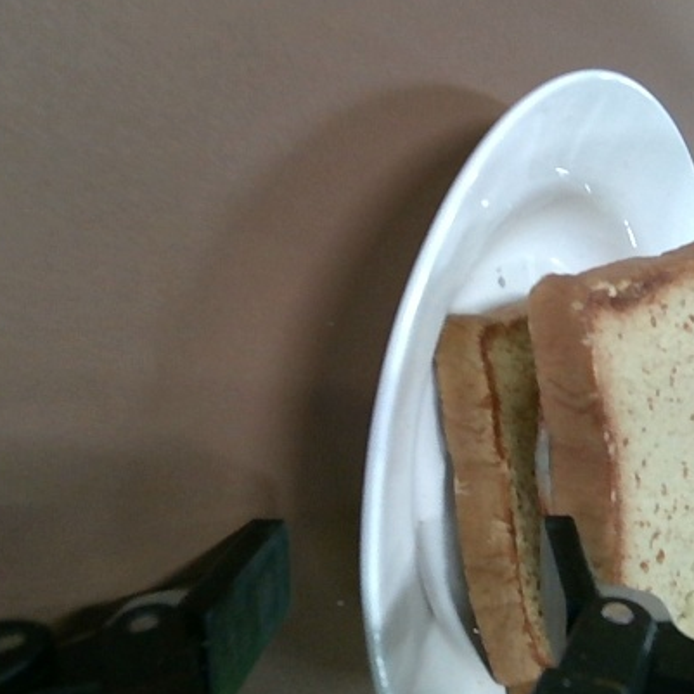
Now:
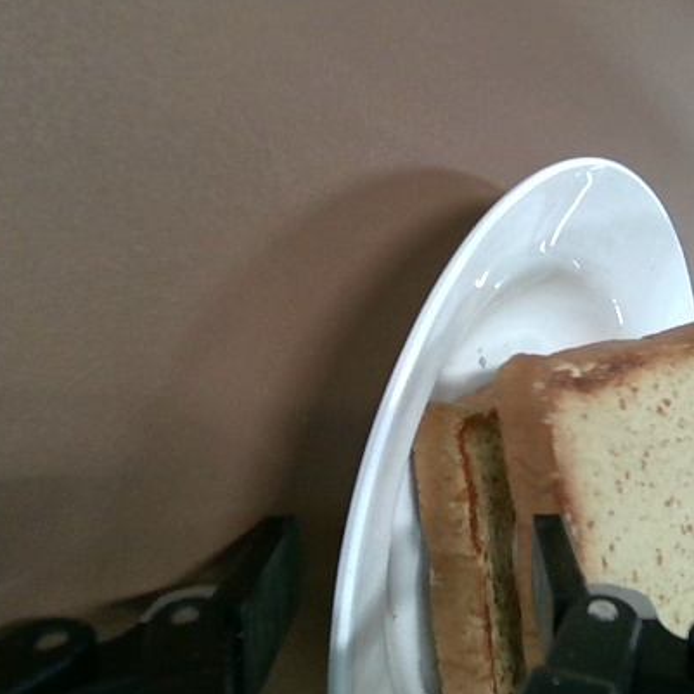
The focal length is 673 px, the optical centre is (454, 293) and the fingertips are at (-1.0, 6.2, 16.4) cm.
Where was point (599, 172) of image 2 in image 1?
[608, 85]
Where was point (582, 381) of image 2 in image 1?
[617, 300]
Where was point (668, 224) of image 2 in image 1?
[681, 145]
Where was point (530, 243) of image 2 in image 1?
[539, 159]
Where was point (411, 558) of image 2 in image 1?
[435, 469]
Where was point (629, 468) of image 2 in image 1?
[659, 385]
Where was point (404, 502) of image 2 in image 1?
[427, 418]
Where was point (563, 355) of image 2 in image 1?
[595, 274]
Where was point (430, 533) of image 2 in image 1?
[453, 443]
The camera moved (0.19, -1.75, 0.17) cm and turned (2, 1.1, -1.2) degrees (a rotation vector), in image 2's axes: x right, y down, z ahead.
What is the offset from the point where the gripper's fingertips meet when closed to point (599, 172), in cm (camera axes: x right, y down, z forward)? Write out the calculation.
Same point in image 1: (608, 85)
Lens distortion: small
With the camera's turn undone = (608, 85) rotated by (-2, -1.1, 1.2) degrees = (597, 114)
Shift in y = 114 − 172 = -58 px
Pixels from centre = 114 − 293 = -179 px
Depth = (focal length × move down − pixels from centre × move ahead) / shift = (673 × (-1.75) − (-179) × 0.17) / (-58) = (-1177.75 − (-30.43)) / (-58) = -1147.32 / (-58) = 19.8 cm
Right of the camera = (x − centre x) × depth / focal length = (599 − 454) × 19.8 / 673 = 4.3 cm
Down from the camera = (y − centre y) × depth / focal length = (172 − 293) × 19.8 / 673 = -3.6 cm
From the fingertips = (right, down, depth) − fingertips = (4.3, -3.6, 19.8) − (-1.0, 6.2, 16.4) = (5.3, -9.8, 3.4) cm
Between the fingers? no
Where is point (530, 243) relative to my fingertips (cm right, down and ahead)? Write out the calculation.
Same point in image 1: (539, 159)
Lens distortion: small
With the camera's turn undone = (539, 159) rotated by (-2, -1.1, 1.2) degrees = (528, 185)
Shift in y = 185 − 243 = -58 px
Pixels from centre = 185 − 293 = -108 px
Depth = (focal length × move down − pixels from centre × move ahead) / shift = (673 × (-1.75) − (-108) × 0.17) / (-58) = (-1177.75 − (-18.36)) / (-58) = -1159.39 / (-58) = 20.0 cm
Right of the camera = (x − centre x) × depth / focal length = (530 − 454) × 20.0 / 673 = 2.3 cm
Down from the camera = (y − centre y) × depth / focal length = (243 − 293) × 20.0 / 673 = -1.5 cm
From the fingertips = (right, down, depth) − fingertips = (2.3, -1.5, 20.0) − (-1.0, 6.2, 16.4) = (3.3, -7.7, 3.6) cm
Between the fingers? no
